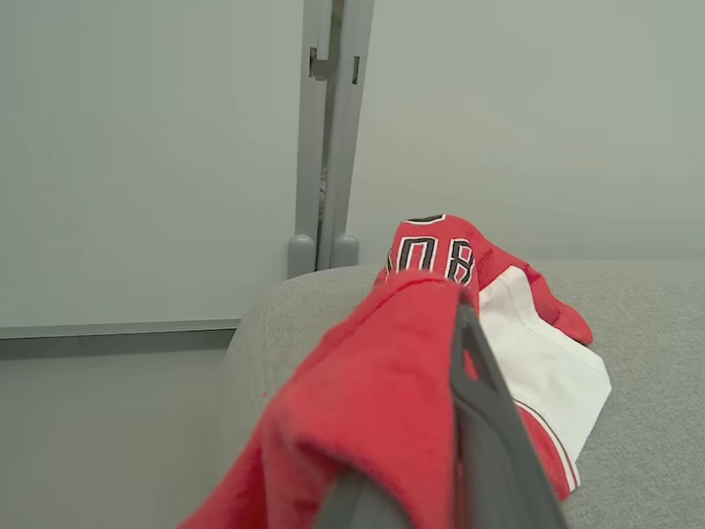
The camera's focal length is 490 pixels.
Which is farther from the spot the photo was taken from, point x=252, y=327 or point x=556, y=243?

Point x=556, y=243 is more distant.

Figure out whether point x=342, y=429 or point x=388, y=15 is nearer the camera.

Pretty sure it's point x=342, y=429.

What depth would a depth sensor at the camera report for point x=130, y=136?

0.658 m.

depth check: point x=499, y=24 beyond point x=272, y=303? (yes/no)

yes

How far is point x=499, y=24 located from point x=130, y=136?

Best guess: 0.506 m.

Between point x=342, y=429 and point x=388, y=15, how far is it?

Looks like 0.651 m.

